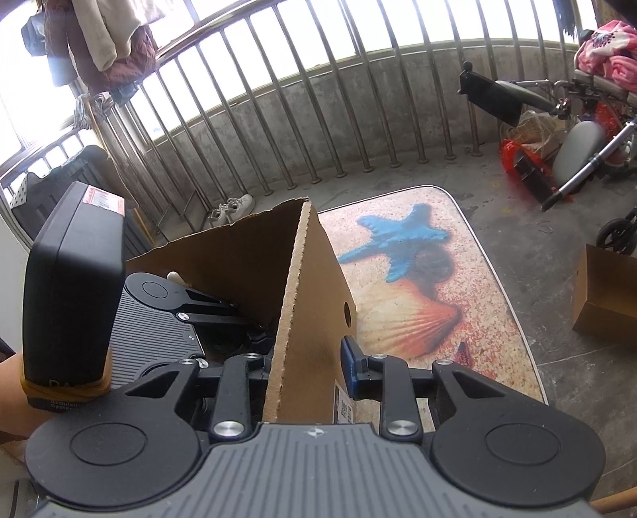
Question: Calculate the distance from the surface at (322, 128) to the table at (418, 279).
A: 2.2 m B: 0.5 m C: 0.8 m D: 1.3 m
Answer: D

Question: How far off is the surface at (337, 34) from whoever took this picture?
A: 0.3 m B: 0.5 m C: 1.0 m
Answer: C

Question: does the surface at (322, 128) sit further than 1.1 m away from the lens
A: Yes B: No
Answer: A

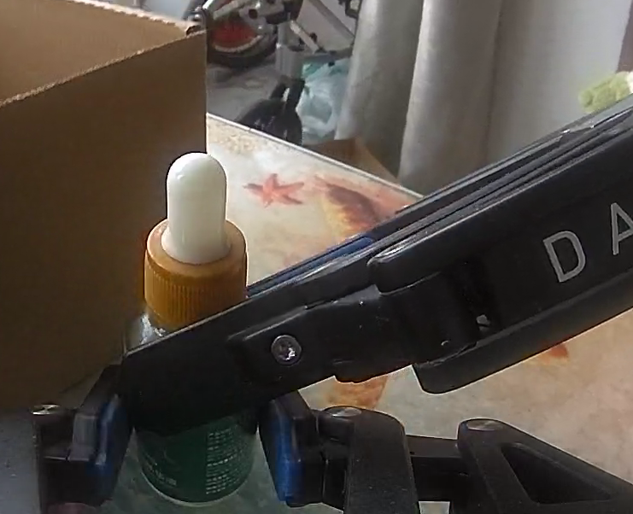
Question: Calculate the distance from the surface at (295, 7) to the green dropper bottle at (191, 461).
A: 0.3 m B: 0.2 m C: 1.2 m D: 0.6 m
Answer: C

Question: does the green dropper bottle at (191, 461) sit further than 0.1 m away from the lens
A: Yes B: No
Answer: A

